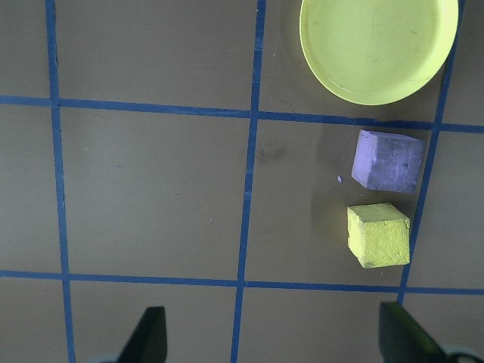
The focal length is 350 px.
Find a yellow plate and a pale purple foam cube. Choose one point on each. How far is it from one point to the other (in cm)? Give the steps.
Yellow plate: pixel (373, 51), depth ~ 41.8 cm
Pale purple foam cube: pixel (387, 162), depth ~ 40.0 cm
Difference in the image plane ~ 13.5 cm
Depth difference = 41.8 - 40.0 = 1.8 cm
Total distance = sqrt(difference in the image plane**2 + depth difference**2) = sqrt(13.5**2 + 1.8**2) = 13.6 cm
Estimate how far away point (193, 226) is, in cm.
47.3
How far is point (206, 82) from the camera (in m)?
0.424
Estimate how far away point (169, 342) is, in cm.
52.2
